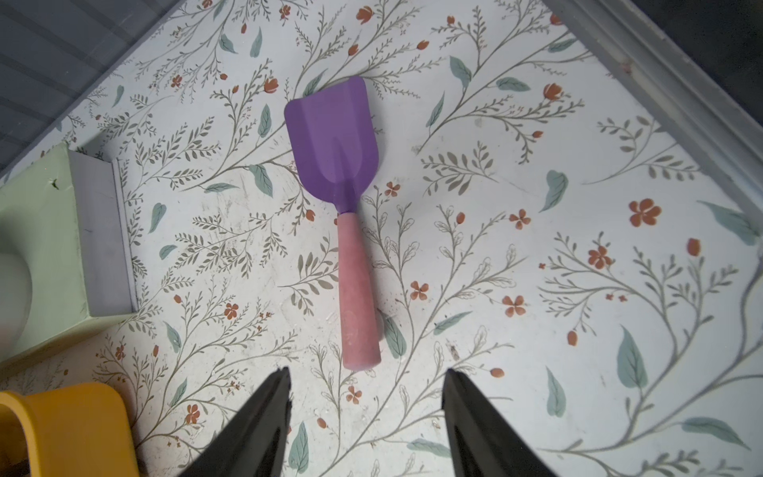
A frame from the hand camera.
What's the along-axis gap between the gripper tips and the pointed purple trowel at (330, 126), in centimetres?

16.9

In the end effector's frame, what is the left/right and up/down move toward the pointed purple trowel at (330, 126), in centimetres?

3.5 to the left and 6.4 up

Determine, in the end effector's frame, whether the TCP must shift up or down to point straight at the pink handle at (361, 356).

down

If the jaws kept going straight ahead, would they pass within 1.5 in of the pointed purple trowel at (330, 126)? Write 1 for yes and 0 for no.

0

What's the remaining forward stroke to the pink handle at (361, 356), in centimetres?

5.6

